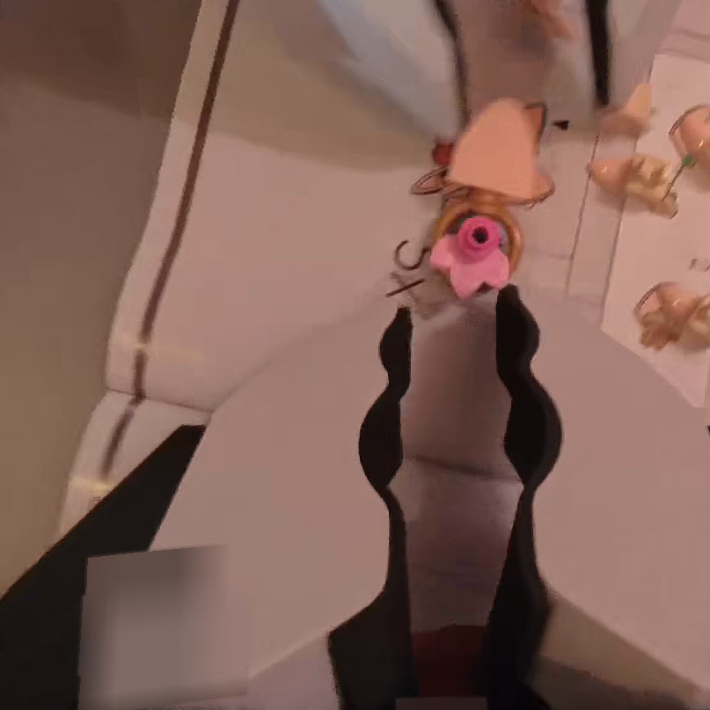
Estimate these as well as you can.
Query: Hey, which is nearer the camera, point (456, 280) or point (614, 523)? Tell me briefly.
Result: The nearer one is point (614, 523).
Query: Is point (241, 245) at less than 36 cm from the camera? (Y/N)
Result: Y
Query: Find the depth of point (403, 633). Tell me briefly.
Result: Close to 7.9 cm.
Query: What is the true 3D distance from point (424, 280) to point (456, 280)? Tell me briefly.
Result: I get 1.1 cm.
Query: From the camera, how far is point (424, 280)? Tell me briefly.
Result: It's roughly 14.8 cm from the lens.
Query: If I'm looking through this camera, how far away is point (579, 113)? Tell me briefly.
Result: 14.5 cm, roughly.
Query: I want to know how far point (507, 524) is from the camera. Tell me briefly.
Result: Roughly 14.1 cm.
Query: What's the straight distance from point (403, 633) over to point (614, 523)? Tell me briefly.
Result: ~2.7 cm
